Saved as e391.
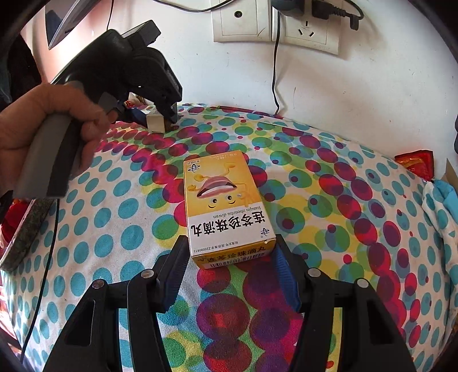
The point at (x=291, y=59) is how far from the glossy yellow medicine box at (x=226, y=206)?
~206 mm.
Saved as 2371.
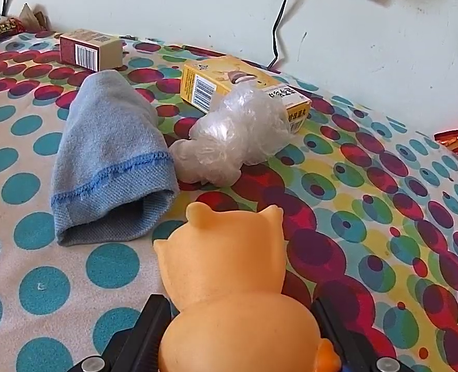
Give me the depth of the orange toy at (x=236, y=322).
~80 mm.
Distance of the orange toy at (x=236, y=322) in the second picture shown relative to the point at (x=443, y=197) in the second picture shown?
~242 mm.
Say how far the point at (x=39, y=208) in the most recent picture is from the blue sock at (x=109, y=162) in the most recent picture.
~51 mm.
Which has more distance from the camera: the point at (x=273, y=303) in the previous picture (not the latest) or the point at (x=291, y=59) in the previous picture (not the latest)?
The point at (x=291, y=59) in the previous picture (not the latest).
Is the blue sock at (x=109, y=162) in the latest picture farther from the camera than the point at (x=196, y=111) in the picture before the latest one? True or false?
False.
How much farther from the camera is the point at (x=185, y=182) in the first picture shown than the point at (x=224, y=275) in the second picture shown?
33 mm.
